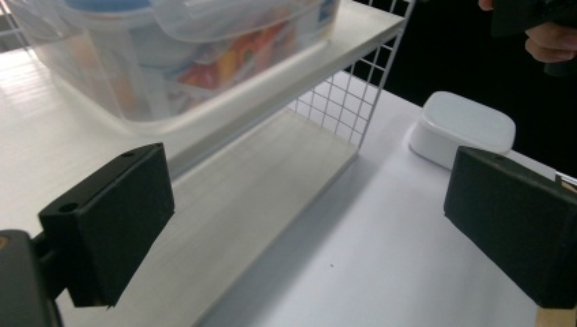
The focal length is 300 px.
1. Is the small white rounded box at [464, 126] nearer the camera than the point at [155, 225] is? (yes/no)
No.
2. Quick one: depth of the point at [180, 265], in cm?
29.2
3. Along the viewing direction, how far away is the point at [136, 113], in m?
0.137
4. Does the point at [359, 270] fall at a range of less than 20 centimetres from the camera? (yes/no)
No.
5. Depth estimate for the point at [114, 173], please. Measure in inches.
2.8
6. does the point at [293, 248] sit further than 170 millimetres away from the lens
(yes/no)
Yes.
